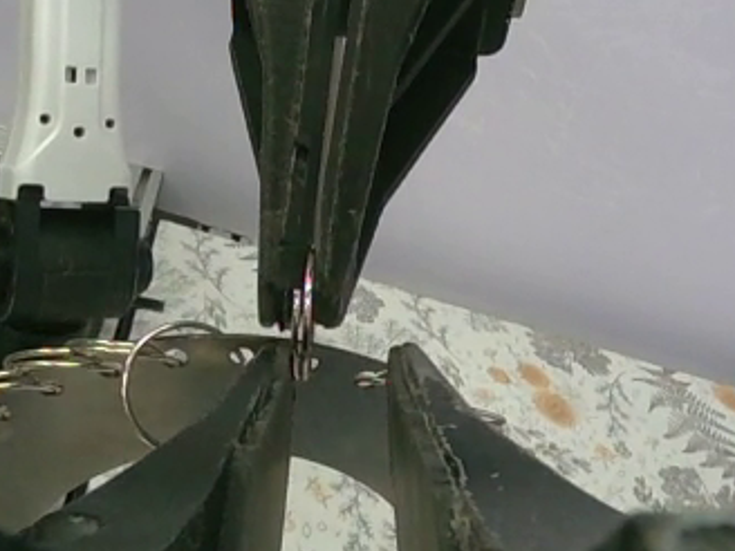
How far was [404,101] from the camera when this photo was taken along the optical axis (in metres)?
0.180

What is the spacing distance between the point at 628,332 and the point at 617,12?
351mm

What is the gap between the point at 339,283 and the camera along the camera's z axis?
0.147 metres

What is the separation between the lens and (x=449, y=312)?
0.805 metres

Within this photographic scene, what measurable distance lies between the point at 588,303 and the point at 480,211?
16.4 cm

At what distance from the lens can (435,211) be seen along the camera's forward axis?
841 mm

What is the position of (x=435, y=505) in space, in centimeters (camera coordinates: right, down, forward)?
(0.7, 2.2, 8.5)

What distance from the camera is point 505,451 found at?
0.320 feet

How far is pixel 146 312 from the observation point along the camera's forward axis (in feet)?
2.132

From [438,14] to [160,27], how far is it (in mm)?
616

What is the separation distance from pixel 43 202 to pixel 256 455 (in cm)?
39.0

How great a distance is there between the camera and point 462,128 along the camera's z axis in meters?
0.794

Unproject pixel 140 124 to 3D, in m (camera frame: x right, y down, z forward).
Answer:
(-0.205, -0.136, 0.781)

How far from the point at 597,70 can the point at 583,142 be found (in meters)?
0.070

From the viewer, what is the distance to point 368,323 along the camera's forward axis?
745mm

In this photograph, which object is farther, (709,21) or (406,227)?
(406,227)

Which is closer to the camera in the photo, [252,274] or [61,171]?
[61,171]

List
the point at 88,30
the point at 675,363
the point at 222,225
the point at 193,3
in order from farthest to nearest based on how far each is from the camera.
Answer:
the point at 675,363 > the point at 222,225 > the point at 193,3 > the point at 88,30

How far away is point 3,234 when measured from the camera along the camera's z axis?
452mm

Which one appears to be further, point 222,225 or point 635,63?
point 222,225

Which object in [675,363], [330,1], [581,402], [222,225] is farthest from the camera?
[675,363]

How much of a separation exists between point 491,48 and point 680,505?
60.6cm

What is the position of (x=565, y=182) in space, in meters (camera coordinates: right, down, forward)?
(0.186, -0.088, 0.830)
